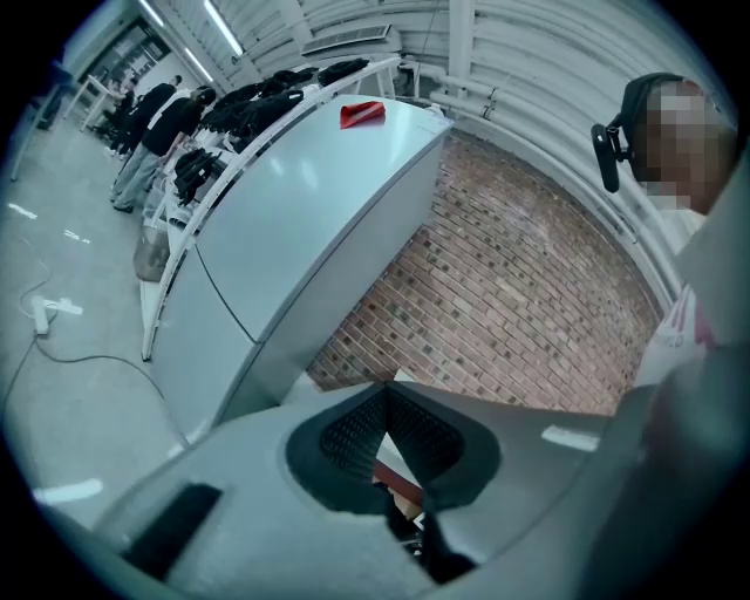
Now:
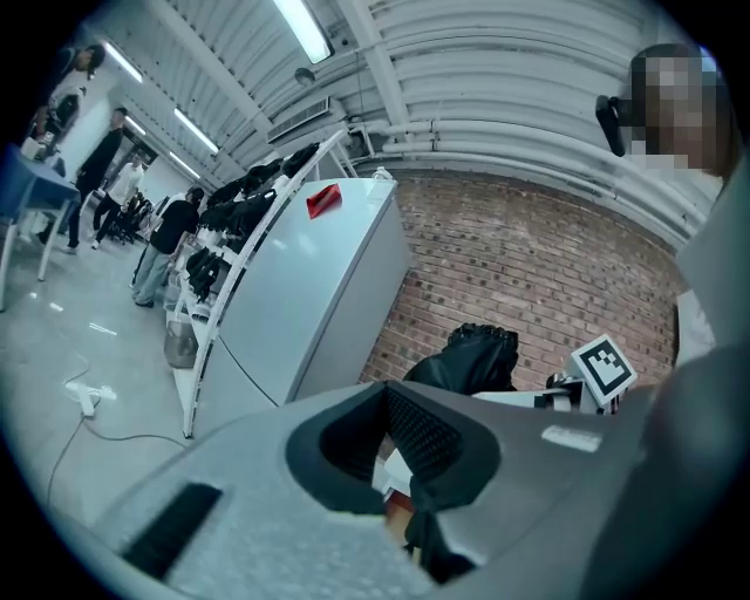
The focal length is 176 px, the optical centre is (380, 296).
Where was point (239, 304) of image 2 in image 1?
[227, 212]
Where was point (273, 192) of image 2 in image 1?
[300, 94]
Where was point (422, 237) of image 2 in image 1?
[444, 198]
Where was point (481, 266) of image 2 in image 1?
[494, 248]
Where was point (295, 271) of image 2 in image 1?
[308, 180]
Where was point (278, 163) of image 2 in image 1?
[311, 72]
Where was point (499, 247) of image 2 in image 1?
[517, 237]
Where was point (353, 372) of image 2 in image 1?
[336, 317]
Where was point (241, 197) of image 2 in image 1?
[258, 98]
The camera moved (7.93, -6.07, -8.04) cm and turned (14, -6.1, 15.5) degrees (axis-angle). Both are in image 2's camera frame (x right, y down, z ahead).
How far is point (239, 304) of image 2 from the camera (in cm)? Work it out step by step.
Same point in image 1: (227, 212)
Lens distortion: too large to triangulate
Estimated depth ≈ 63.2 cm
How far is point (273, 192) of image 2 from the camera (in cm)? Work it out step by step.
Same point in image 1: (300, 94)
Lens distortion: too large to triangulate
Estimated depth ≈ 76.9 cm
